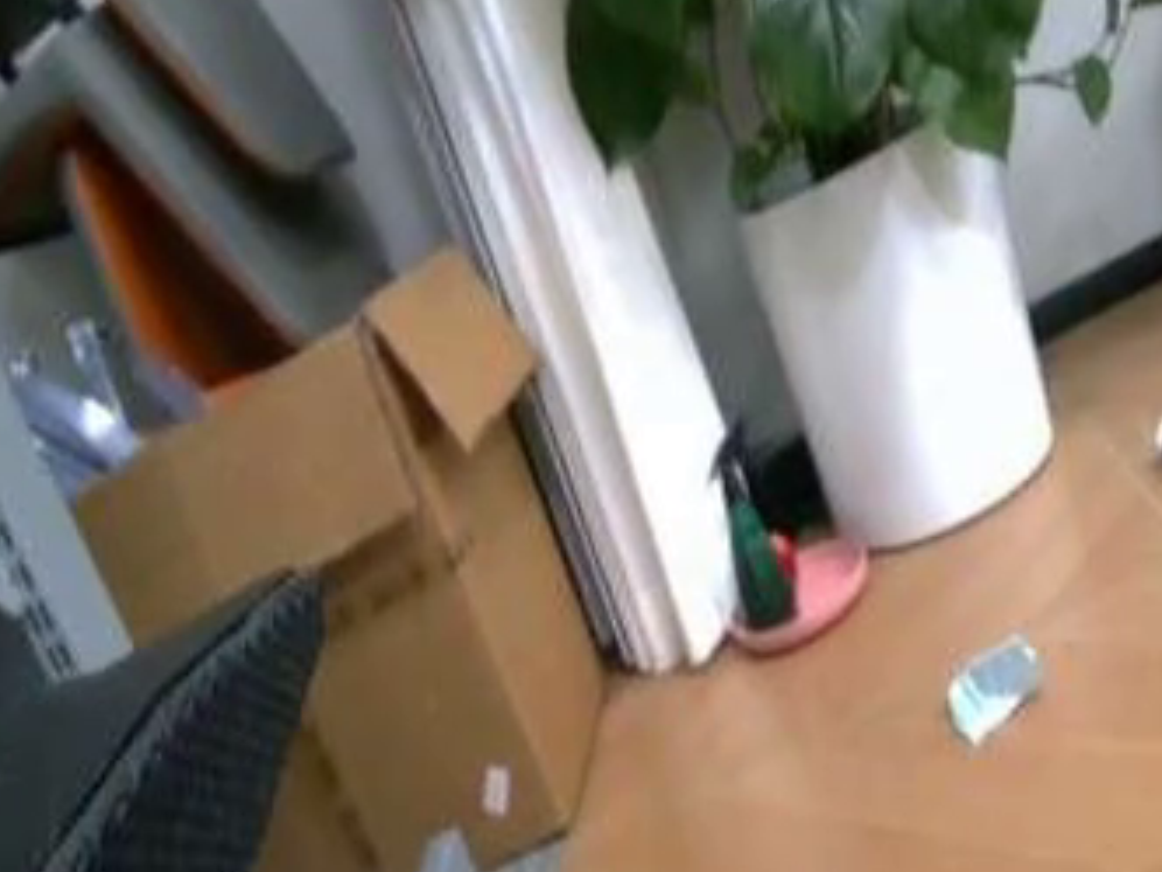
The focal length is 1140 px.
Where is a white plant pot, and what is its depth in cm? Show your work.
Position in the image: (883, 267)
Endpoints: (788, 380), (1024, 301)
Span in the image = √((1024 - 788)² + (380 - 301)²) = 249 px
Physical span ≈ 32.6 cm
Distance = focal length × physical span / span in the image = 1140 × 32.6 / 249 = 149.3 cm
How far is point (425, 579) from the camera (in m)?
1.275
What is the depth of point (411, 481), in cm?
124.4
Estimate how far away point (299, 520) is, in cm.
124.9
